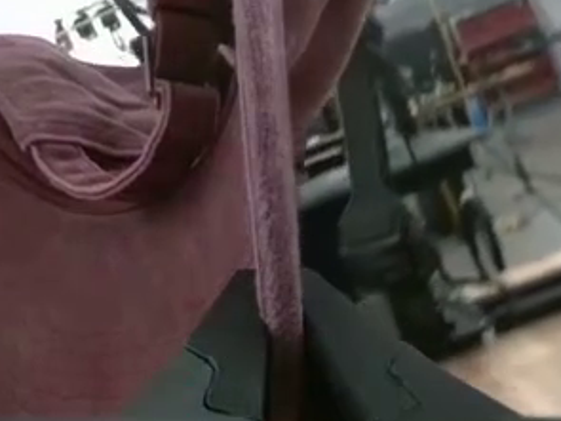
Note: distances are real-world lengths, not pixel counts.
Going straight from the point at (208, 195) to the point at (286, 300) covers 0.065 metres.
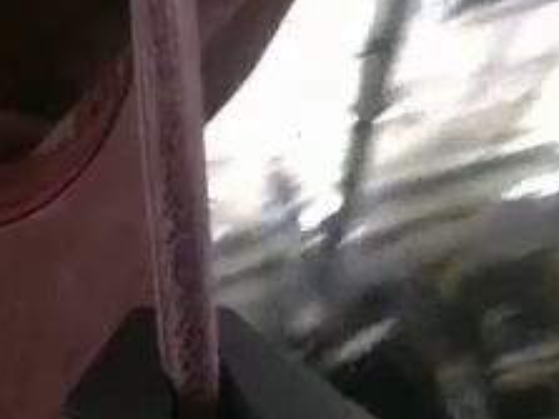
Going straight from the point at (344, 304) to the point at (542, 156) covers 1.242 metres.
